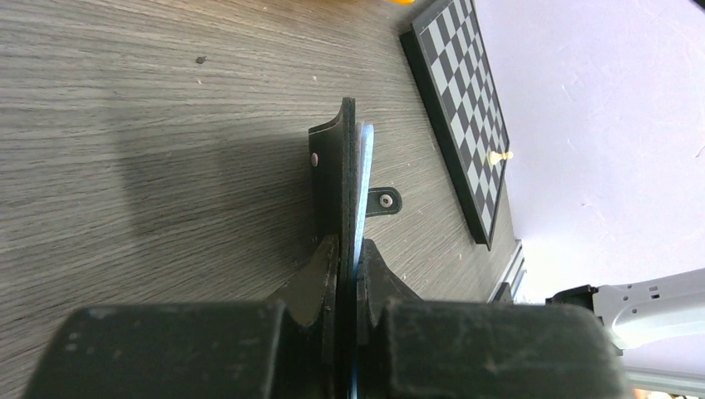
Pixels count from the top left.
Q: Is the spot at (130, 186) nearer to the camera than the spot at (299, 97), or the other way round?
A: the spot at (130, 186)
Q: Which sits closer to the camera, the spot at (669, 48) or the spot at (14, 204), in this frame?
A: the spot at (14, 204)
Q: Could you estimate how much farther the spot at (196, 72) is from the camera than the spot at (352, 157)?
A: 7.1 centimeters
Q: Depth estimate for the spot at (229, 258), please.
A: 17.9 centimeters
